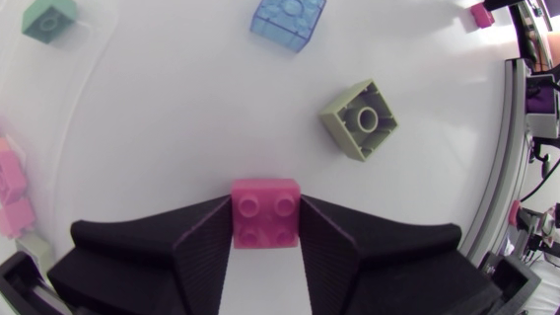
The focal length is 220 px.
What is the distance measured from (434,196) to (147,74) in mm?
230

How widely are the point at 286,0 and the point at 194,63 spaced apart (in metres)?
0.060

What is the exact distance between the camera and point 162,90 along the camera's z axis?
0.347 feet

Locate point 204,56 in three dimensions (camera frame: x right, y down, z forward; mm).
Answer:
(-41, -55, 108)

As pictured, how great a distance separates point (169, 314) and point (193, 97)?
0.103 metres

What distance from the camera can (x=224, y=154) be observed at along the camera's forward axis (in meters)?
0.118

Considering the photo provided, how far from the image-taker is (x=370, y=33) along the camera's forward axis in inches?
5.00

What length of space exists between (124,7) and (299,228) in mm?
166

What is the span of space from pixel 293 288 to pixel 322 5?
0.591 ft

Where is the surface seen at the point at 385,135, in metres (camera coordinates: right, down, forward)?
(0.058, -0.011, 0.113)

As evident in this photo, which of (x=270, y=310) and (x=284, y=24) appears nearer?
(x=284, y=24)

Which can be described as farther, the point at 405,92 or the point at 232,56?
the point at 405,92

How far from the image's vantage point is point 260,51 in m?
0.114

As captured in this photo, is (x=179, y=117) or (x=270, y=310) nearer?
(x=179, y=117)

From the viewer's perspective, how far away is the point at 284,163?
0.126 m

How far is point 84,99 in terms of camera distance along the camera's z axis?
0.309 feet

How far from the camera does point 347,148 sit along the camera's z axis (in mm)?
119

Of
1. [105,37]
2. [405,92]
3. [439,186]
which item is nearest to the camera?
[105,37]

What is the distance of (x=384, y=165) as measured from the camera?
14.1 centimetres

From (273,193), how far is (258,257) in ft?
0.183

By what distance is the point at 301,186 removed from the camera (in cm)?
13.0

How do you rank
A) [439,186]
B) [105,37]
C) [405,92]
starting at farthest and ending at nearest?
1. [439,186]
2. [405,92]
3. [105,37]

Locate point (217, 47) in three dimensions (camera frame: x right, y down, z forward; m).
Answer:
(-0.034, -0.060, 0.109)
